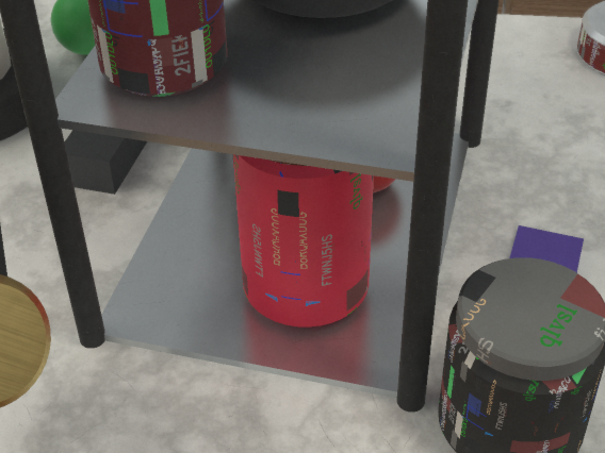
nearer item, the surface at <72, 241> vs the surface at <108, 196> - the surface at <72, 241>
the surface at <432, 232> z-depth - 52.3 cm
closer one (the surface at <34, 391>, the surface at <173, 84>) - the surface at <173, 84>
